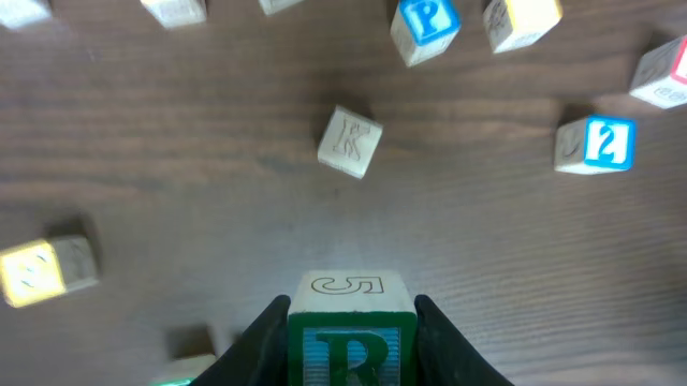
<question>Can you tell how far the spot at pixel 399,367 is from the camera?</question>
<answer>About 0.075 metres from the camera.</answer>
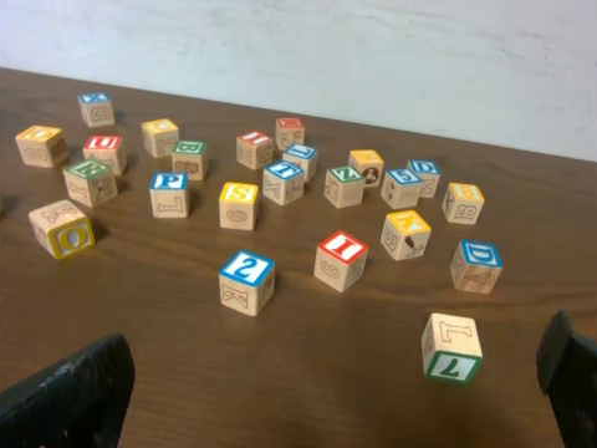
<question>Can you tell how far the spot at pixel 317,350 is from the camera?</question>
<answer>About 0.272 metres from the camera.</answer>
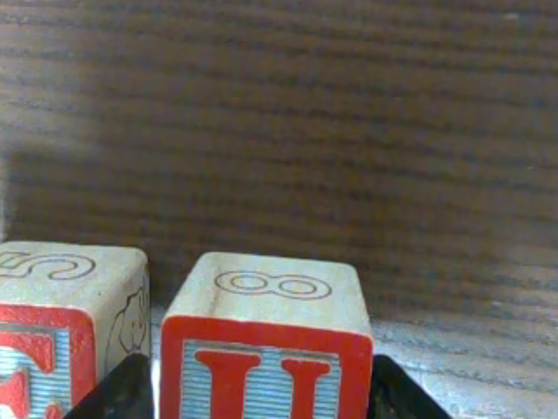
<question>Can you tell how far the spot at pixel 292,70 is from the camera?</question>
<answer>About 0.100 metres from the camera.</answer>
